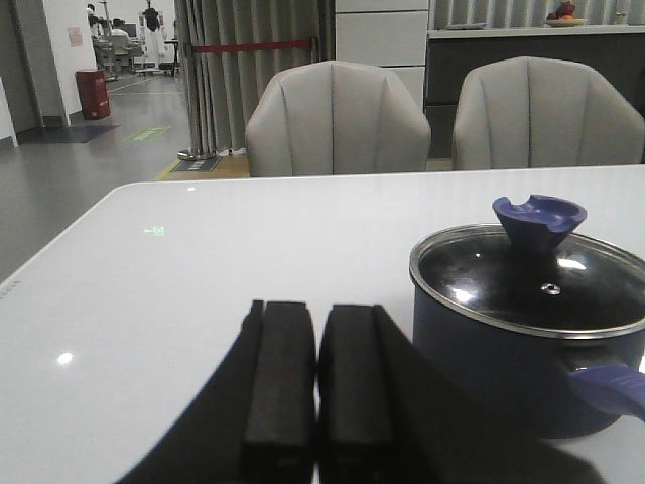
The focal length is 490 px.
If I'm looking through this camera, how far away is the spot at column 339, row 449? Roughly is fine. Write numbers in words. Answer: seventy-six millimetres
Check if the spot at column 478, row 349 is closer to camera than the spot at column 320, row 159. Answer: yes
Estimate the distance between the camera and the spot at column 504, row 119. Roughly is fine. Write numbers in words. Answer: one thousand three hundred seventeen millimetres
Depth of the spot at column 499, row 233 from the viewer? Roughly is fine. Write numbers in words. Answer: four hundred nineteen millimetres
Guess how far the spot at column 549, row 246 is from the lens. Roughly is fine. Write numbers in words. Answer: three hundred forty-two millimetres
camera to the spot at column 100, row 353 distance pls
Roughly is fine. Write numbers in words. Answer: four hundred twenty-nine millimetres
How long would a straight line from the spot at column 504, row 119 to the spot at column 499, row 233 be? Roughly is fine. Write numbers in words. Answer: nine hundred ninety-six millimetres
